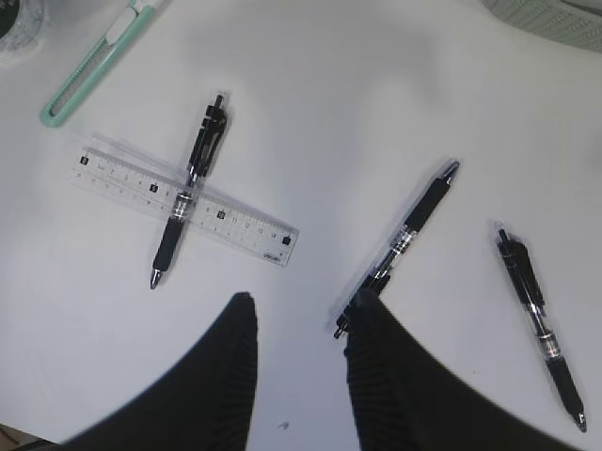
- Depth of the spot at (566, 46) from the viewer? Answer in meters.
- It's roughly 0.30 m from the lens.
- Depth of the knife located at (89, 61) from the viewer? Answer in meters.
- It's roughly 0.34 m from the lens.
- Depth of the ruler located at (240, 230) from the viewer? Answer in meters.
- It's roughly 0.33 m from the lens.
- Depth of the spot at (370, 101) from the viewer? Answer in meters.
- It's roughly 0.32 m from the lens.
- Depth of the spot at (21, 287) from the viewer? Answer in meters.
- It's roughly 0.36 m from the lens.
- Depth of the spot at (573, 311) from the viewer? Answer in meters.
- It's roughly 0.31 m from the lens.
